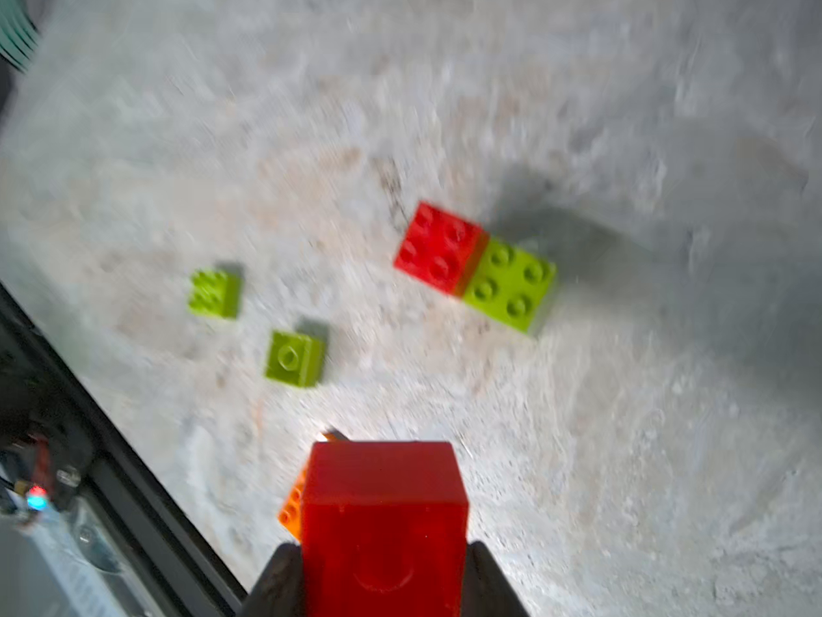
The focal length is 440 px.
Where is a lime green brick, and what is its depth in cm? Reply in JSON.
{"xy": [215, 285], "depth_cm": 30.4}
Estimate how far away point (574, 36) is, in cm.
24.1
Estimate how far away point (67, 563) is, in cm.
36.3
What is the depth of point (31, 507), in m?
0.366
